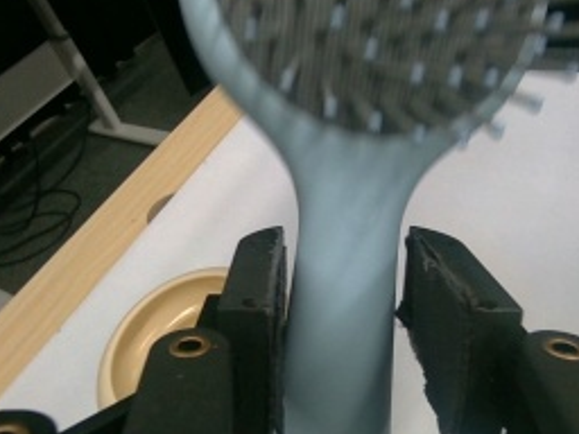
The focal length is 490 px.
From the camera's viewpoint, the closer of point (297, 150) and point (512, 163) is point (297, 150).
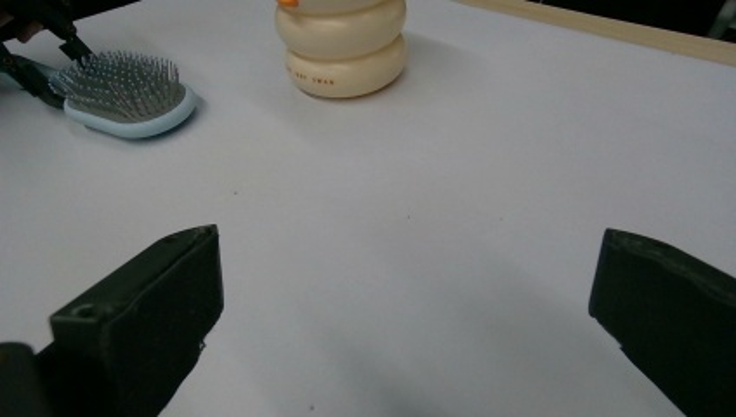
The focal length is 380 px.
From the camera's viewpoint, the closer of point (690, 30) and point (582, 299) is point (582, 299).
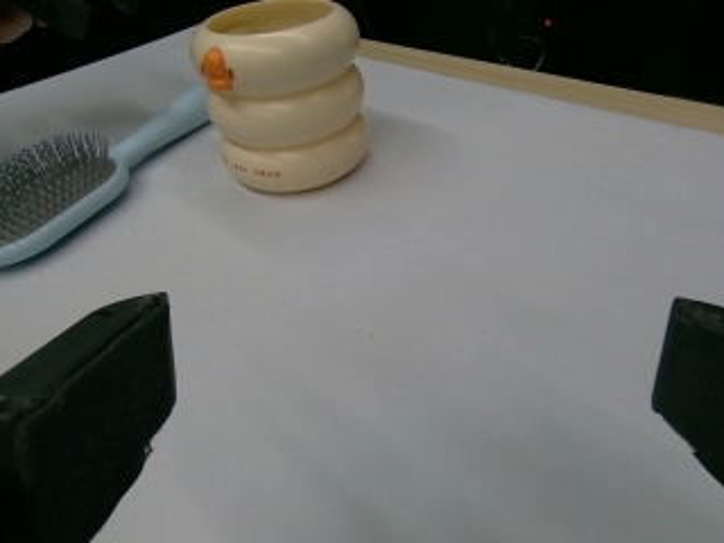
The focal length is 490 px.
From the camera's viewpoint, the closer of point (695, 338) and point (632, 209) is point (695, 338).
